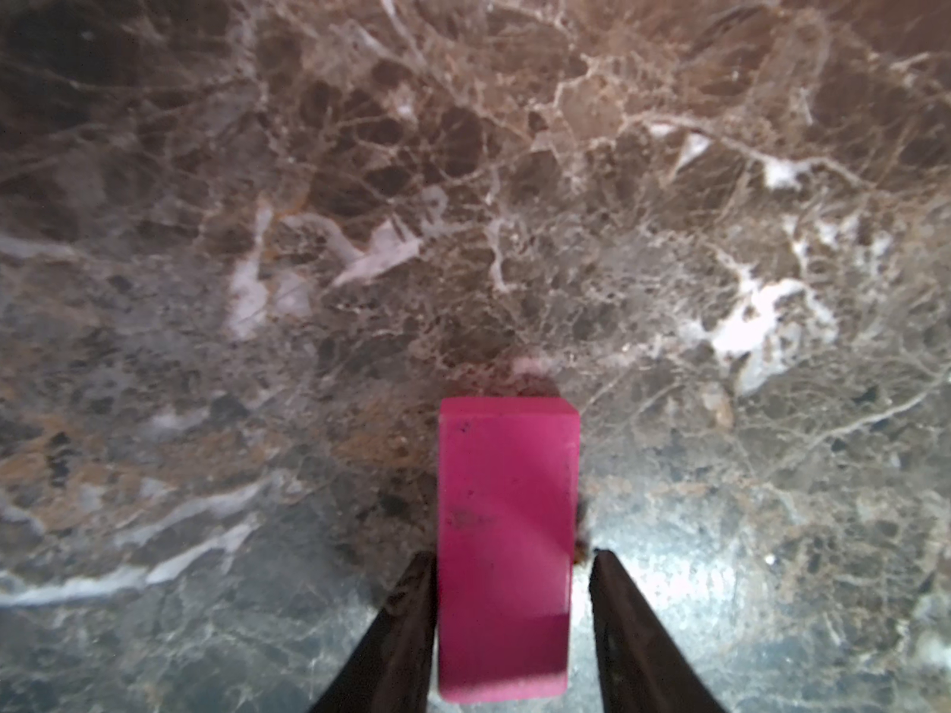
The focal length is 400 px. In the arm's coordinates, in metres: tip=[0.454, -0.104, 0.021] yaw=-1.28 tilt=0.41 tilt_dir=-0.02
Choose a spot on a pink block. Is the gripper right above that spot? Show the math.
Pink block: at (509, 441)
Going straight down, the gripper lands at: (513, 571)
Gap right in the picture: about -0.004 m
Gap up in the picture: about 0.033 m
Picture right, in the arm's axes = (cos(yaw), sin(yaw)) = (cos(-1.28), sin(-1.28)) = (0.287, -0.958)
Picture up, in the arm's axes = (-sin(yaw), cos(yaw)) = (0.958, 0.287)
Move = gap right * picture right + gap up * picture up = -0.004 * (0.287, -0.958) + 0.033 * (0.958, 0.287) = (0.030, 0.013) m
Goal = tip + move = (0.454, -0.104) + (0.030, 0.013) = (0.484, -0.091) m
Distance to move = sqrt(0.030^2 + 0.013^2) = 0.033 m
Lined up (within 0.02 m)? 0.033 >= 0.02, so no
